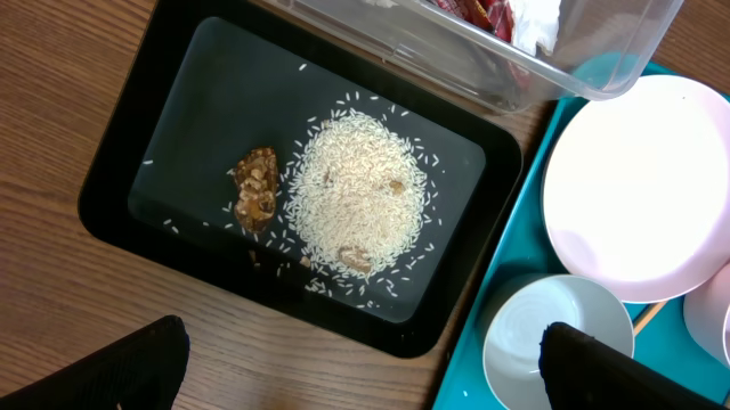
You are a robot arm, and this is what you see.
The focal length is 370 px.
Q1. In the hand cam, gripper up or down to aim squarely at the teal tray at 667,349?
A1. down

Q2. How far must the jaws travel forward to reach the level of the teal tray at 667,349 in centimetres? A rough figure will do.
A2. 18

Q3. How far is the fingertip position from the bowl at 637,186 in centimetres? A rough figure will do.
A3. 33

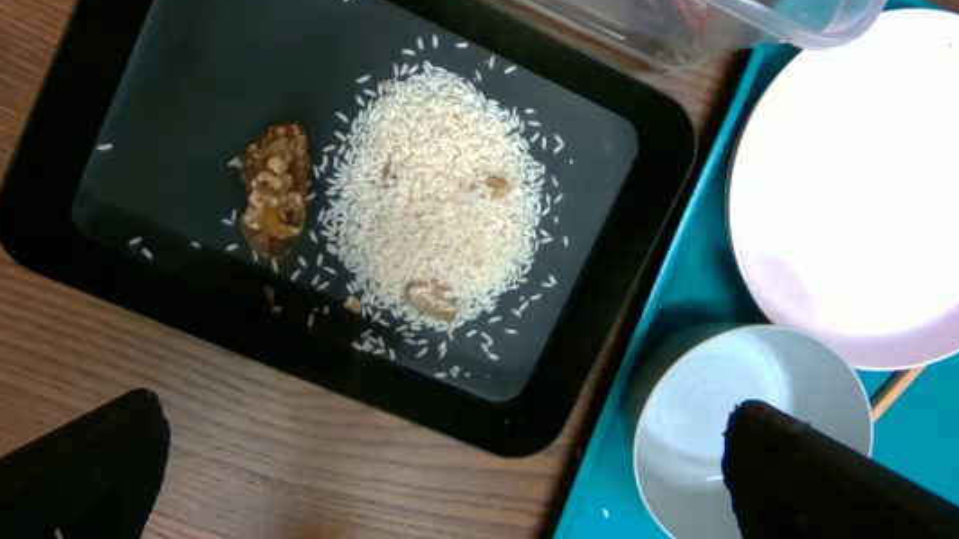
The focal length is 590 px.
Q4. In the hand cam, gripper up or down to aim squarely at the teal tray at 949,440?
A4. down

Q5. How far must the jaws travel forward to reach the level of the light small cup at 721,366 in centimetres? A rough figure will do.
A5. 18

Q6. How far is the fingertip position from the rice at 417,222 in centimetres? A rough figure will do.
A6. 20

